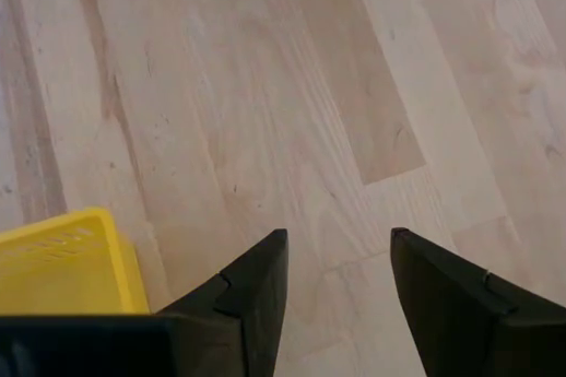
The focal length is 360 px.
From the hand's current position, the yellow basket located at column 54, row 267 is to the left.
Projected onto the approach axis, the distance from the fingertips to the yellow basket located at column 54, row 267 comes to 8 cm.
